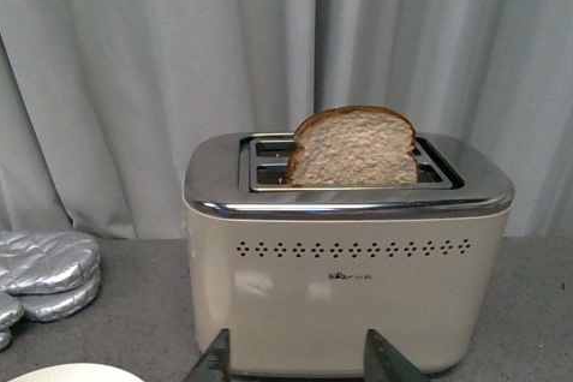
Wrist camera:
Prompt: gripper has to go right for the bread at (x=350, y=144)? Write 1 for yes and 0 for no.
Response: 1

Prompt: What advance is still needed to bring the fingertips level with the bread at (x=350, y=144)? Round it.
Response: 28 centimetres.

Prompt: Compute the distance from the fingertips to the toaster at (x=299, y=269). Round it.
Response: 25 centimetres.

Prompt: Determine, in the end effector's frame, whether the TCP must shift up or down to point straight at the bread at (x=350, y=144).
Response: Down.

